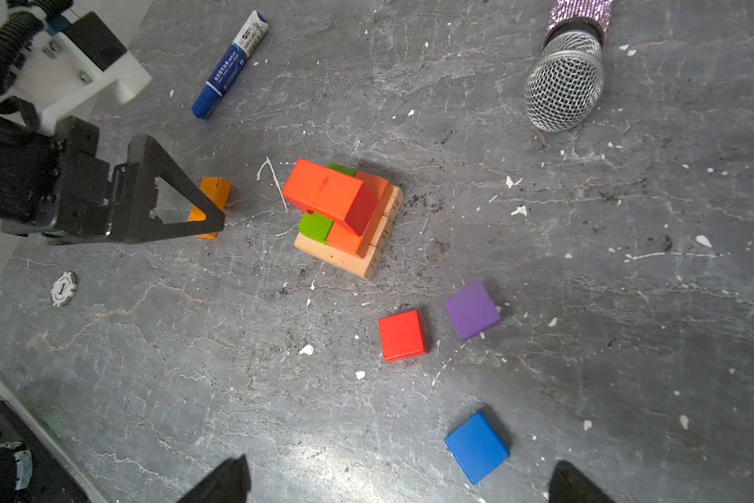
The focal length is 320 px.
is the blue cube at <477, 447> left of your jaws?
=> No.
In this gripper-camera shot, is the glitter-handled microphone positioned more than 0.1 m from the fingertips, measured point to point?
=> Yes.
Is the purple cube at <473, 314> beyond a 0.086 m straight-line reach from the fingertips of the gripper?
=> Yes.
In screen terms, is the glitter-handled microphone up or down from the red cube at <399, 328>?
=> Up.
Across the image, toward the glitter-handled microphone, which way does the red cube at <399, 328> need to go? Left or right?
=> Right.
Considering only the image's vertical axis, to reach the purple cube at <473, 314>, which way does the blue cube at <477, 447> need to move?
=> Up.
